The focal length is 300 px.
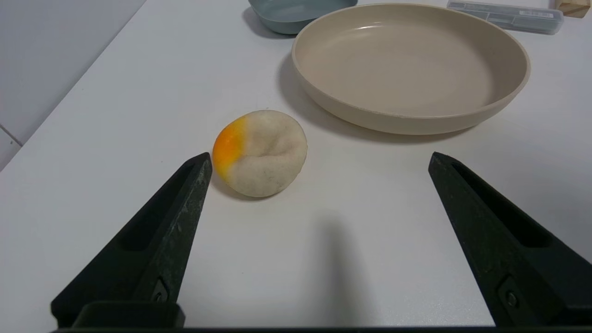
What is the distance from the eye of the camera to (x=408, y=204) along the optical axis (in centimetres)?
20.7

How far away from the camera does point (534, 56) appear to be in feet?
1.034

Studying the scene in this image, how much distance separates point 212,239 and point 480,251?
158 millimetres

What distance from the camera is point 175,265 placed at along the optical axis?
8.3 cm

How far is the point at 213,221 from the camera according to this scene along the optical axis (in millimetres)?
208

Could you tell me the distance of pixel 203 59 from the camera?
35.1 centimetres

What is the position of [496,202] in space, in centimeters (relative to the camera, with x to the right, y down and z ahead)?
(6.0, 1.1, 8.8)

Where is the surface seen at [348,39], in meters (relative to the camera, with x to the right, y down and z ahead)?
(0.065, -0.145, 0.346)

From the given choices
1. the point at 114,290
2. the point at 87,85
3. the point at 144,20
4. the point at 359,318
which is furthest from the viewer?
the point at 144,20

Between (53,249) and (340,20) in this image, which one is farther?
(340,20)

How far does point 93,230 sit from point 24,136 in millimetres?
146

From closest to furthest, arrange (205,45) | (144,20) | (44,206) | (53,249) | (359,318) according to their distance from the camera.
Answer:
(359,318) < (53,249) < (44,206) < (205,45) < (144,20)

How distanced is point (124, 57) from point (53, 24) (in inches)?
2.93

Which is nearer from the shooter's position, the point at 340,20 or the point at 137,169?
the point at 137,169

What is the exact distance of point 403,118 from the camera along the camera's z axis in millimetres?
220

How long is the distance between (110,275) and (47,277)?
176 mm

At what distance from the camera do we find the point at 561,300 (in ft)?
0.199

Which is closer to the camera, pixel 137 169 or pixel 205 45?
pixel 137 169

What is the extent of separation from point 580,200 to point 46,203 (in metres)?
0.386

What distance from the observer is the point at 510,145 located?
236mm

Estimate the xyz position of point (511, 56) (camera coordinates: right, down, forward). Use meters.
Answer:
(0.202, -0.100, 0.273)

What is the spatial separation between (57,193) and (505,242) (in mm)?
288

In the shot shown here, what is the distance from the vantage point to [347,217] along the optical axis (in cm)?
20.3
